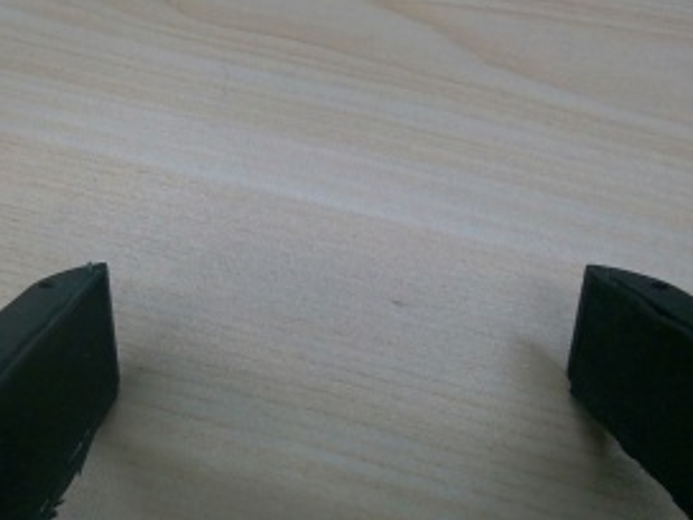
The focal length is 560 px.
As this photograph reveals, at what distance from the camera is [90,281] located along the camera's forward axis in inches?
2.99

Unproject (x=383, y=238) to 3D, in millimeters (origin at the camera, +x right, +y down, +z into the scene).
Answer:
(7, -5, 117)

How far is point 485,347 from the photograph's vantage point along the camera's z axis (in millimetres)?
107

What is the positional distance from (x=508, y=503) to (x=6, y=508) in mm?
75

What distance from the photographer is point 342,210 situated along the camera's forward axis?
0.391 ft

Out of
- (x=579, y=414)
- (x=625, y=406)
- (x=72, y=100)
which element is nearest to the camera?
(x=625, y=406)

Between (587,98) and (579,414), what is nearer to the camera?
(579,414)

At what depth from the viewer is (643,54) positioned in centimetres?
15.0

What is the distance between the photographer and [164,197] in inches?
4.60

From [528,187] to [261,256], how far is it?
0.200 ft

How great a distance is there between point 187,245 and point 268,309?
0.073 ft

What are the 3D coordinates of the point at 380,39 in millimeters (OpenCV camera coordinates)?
(9, -58, 146)

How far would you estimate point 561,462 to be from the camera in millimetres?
99

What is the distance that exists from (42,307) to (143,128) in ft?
0.22

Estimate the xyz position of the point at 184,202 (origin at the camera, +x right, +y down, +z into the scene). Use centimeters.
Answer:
(-3.5, -1.2, 11.7)

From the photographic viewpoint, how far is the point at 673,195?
129 millimetres

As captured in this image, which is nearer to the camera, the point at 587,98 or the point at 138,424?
the point at 138,424

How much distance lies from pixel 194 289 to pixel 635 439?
7.7 centimetres

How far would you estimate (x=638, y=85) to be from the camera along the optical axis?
14.4 cm

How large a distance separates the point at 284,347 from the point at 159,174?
1.93 inches

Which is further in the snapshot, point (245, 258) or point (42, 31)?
point (42, 31)

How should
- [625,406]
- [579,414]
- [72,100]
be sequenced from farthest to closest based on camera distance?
[72,100]
[579,414]
[625,406]

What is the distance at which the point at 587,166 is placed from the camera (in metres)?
0.13
